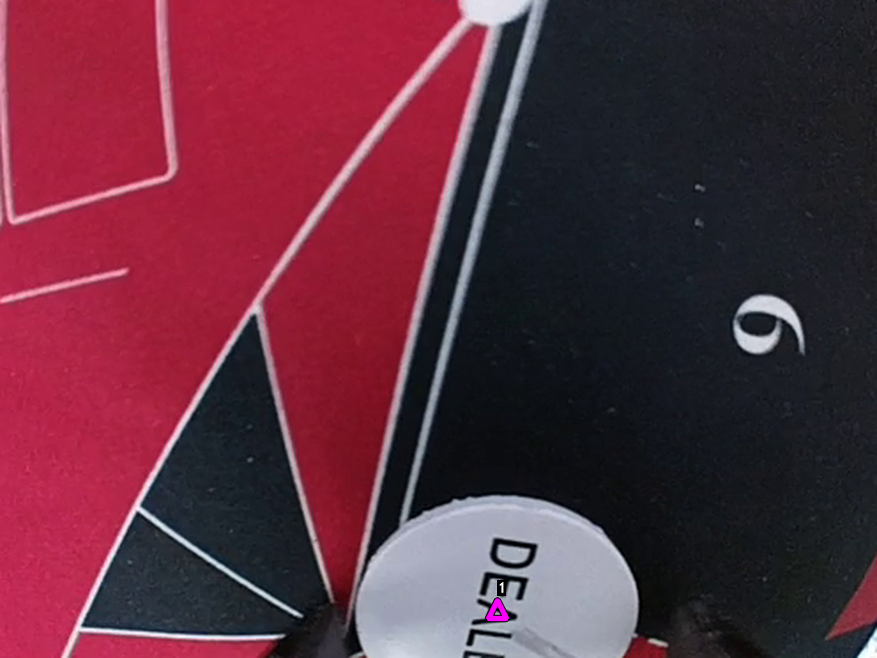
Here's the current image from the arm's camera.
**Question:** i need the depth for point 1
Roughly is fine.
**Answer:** approximately 9 centimetres

